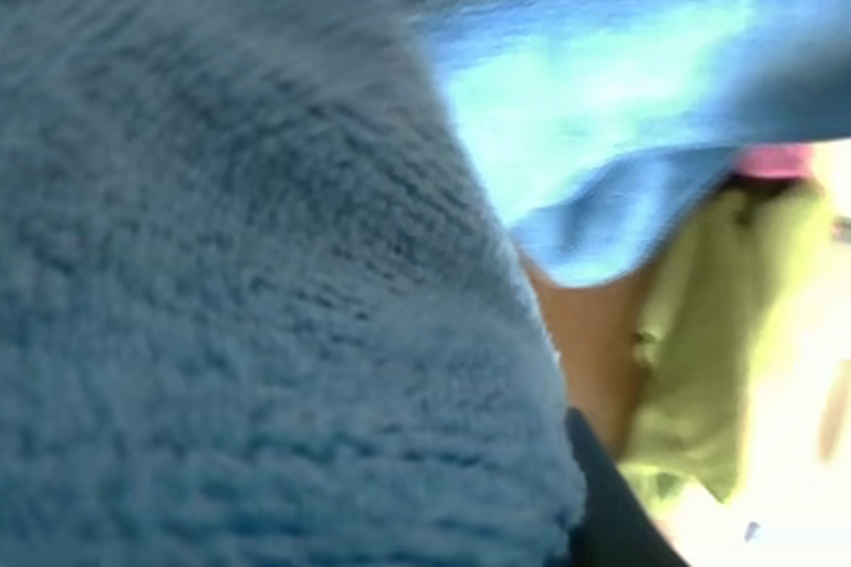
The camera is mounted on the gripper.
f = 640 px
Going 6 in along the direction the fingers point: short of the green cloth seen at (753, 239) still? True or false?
true
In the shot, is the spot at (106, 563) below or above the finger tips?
below
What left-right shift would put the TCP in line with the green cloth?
6.0 in to the right
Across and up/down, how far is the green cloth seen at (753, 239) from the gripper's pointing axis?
6.0 in to the right; 4.8 in down
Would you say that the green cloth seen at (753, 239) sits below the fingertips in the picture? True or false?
false
